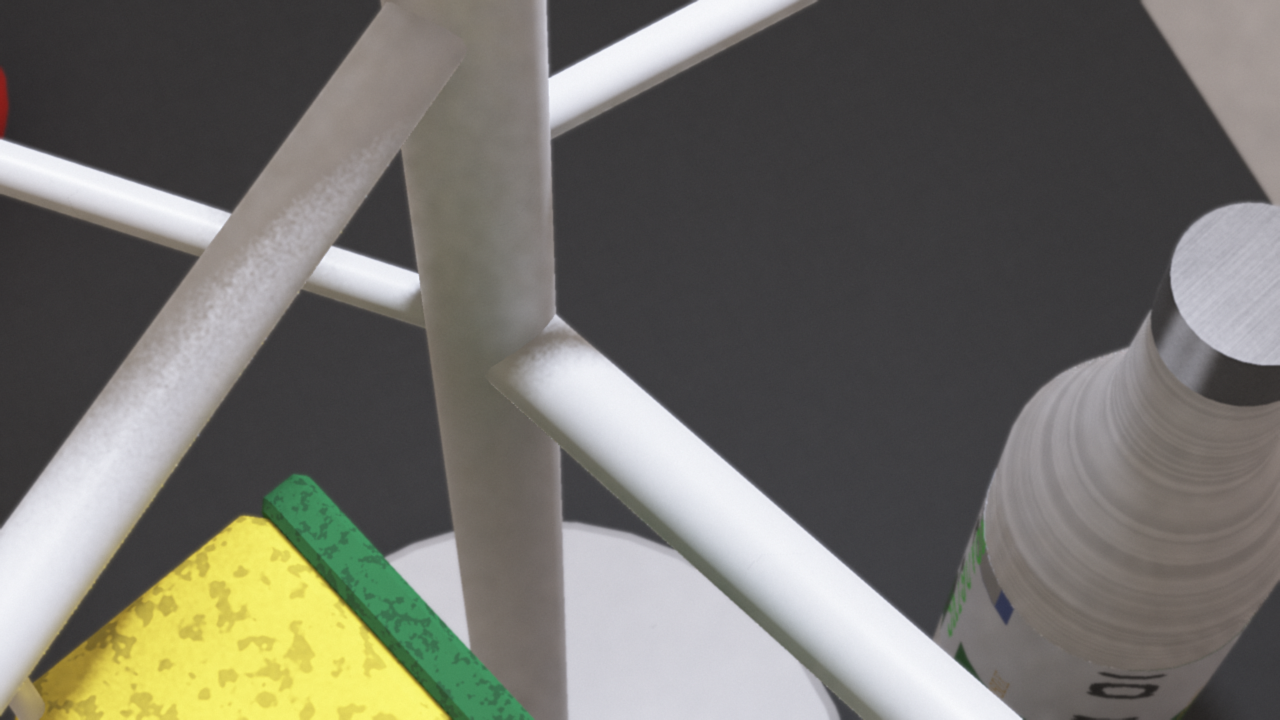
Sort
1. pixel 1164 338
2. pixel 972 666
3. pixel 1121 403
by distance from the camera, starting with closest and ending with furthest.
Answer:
pixel 1164 338, pixel 1121 403, pixel 972 666

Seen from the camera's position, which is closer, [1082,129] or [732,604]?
[732,604]

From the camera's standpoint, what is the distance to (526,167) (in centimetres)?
30.5

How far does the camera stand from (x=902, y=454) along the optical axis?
2.188ft

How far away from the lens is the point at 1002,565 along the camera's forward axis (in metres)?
0.52

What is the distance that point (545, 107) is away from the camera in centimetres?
30.0

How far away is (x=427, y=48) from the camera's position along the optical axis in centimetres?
27.1

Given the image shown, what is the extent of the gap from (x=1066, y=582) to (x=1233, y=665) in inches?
6.30

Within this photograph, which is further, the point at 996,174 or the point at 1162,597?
the point at 996,174

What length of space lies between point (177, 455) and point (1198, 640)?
304mm

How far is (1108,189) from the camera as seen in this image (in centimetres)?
70.0

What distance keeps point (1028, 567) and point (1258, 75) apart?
3.743 ft

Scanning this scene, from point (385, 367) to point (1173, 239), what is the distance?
0.695ft

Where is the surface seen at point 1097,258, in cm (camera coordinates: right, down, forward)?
(12.2, -2.7, 69.1)

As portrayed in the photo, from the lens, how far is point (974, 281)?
0.69 meters

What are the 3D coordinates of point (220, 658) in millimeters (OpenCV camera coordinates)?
(-43, 30, 265)

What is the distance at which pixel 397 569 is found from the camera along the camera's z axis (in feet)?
2.09
